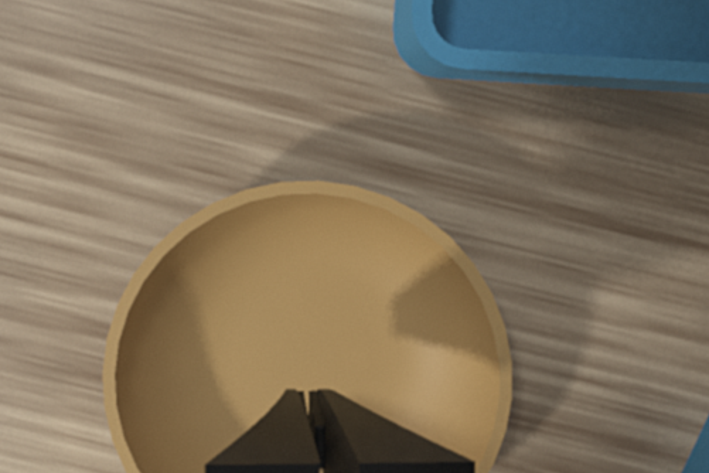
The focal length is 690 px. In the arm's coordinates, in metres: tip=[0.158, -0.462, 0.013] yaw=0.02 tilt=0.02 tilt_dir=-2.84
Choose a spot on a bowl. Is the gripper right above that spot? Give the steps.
Bowl: at (300, 326)
Where the gripper would land: (301, 373)
Error right in the image: about 0.000 m
Error up in the image: about 0.013 m
Image right, in the arm's axes = (cos(yaw), sin(yaw)) = (cos(0.02), sin(0.02)) = (1.000, 0.020)
Image up, in the arm's axes = (-sin(yaw), cos(yaw)) = (-0.020, 1.000)
Move = error right * image right + error up * image up = 0.000 * (1.000, 0.020) + 0.013 * (-0.020, 1.000) = (0.000, 0.013) m
New position = tip + move = (0.158, -0.462) + (0.000, 0.013) = (0.158, -0.449) m
Length of the move = sqrt(0.000^2 + 0.013^2) = 0.013 m
Lined up (within 0.02 m)? 0.013 < 0.02, so yes
